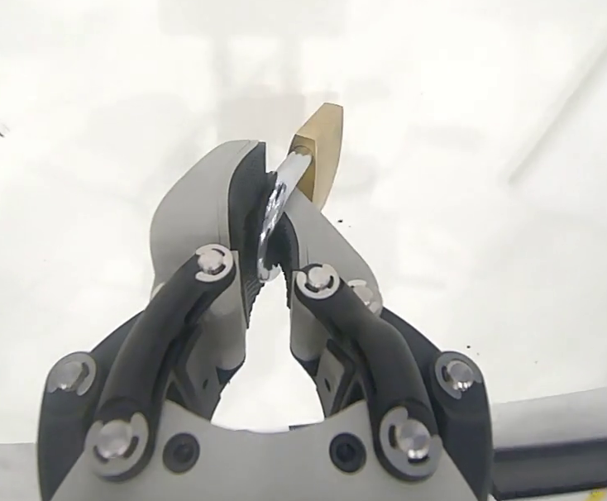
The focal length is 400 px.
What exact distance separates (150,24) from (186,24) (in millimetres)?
13

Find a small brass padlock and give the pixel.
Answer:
(323, 149)

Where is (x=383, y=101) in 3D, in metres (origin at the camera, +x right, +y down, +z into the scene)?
(0.033, -0.061, 0.157)

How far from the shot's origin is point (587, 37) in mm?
146

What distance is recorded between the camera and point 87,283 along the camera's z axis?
0.212 m

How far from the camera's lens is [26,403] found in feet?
0.941

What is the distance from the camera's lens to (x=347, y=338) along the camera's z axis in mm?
81

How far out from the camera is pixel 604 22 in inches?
5.61

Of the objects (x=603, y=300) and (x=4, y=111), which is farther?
(x=603, y=300)

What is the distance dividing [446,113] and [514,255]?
0.099m

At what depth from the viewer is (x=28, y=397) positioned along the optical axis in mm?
282

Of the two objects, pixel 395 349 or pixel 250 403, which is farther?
pixel 250 403

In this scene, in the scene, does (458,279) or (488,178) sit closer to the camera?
(488,178)

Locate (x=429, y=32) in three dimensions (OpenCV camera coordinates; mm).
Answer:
(48, -81, 140)

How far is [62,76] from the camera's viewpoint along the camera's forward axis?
13.8cm

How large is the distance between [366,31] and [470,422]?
0.418 feet

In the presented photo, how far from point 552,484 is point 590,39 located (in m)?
2.491

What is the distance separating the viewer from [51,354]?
251mm
